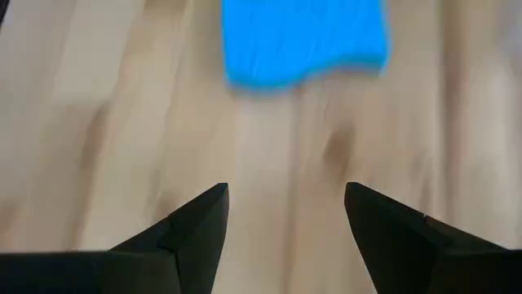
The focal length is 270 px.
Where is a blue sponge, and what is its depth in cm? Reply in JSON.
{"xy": [290, 37], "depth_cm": 16.8}
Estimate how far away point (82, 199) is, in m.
0.167
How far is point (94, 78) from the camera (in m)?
0.183
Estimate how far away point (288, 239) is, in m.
0.159
